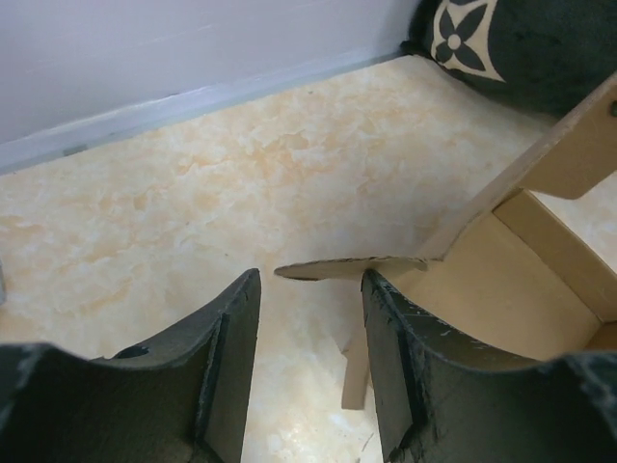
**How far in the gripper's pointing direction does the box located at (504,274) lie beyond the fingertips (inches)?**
5.7 in in the pointing direction.

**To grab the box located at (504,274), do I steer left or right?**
Confirmed: right.

